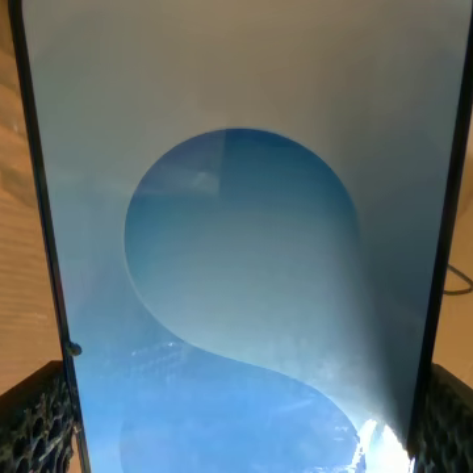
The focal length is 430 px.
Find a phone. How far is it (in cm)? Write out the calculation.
Pixel: (248, 125)
Opposite edges: (45, 236), (450, 236)
Size in pixels = 450 − 45 = 405 px
Actual size ≈ 7.4 cm
Depth = focal length × actual size / size in pixels = 430 × 7.4 / 405 = 7.9 cm
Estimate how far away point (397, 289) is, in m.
0.081
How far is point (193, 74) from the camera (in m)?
0.070
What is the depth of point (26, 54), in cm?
6.9
